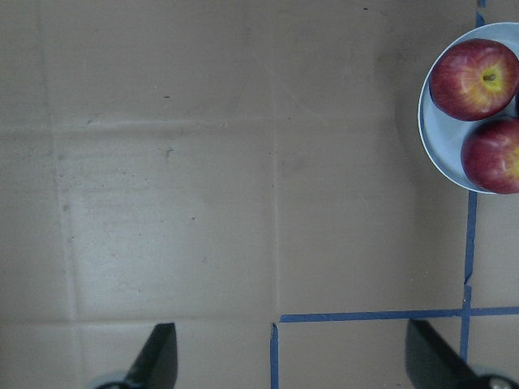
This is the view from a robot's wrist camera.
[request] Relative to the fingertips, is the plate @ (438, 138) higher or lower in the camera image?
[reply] Higher
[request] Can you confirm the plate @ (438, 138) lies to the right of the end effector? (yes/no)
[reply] Yes
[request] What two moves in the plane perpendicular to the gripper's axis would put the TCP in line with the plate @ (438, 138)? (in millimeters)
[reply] Right 183 millimeters, up 94 millimeters
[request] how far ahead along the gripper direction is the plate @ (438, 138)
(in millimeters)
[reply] About 272 millimeters
